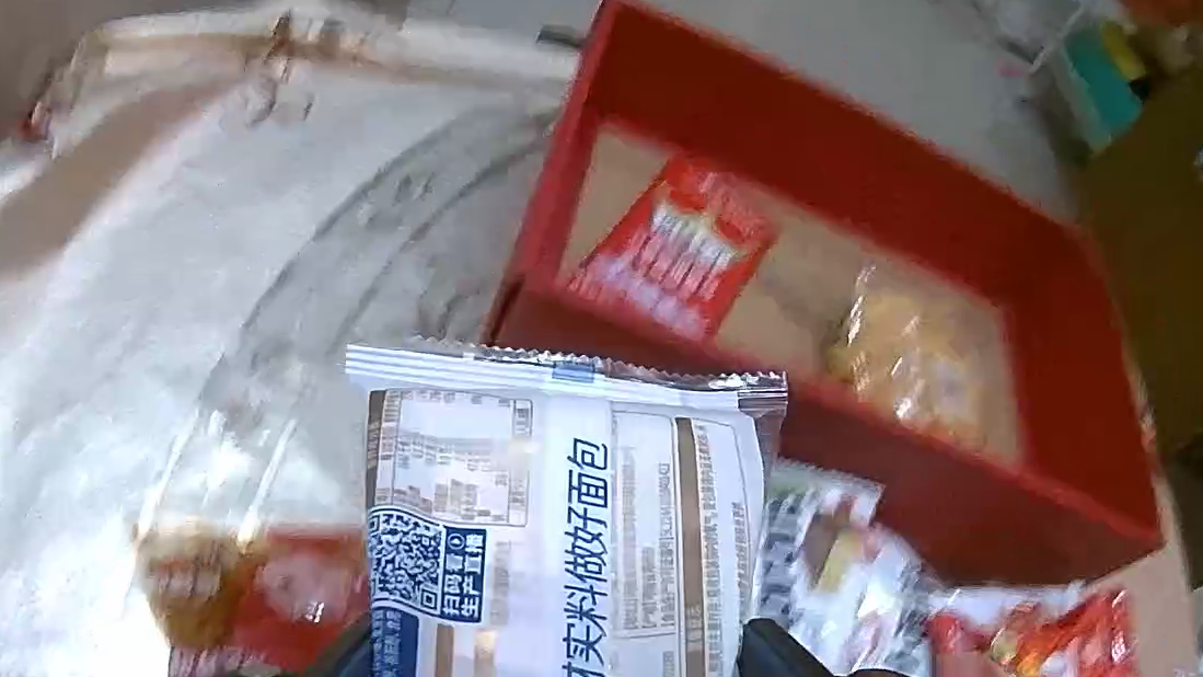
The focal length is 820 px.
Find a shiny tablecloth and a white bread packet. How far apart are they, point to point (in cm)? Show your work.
Shiny tablecloth: at (69, 394), depth ≈ 22.9 cm
White bread packet: at (562, 559), depth ≈ 14.3 cm
Gap across the image ≈ 16.5 cm
Depth gap = 22.9 - 14.3 = 8.6 cm
Straight-line distance = √(gap across the image² + depth gap²) = √(16.5² + 8.6²) = 18.6 cm
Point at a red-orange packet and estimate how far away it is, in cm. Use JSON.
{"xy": [233, 592], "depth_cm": 20.3}
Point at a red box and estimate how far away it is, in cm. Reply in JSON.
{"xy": [945, 493], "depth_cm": 26.3}
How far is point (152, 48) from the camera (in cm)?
28.4
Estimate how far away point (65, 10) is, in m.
0.261
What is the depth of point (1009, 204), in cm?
35.4
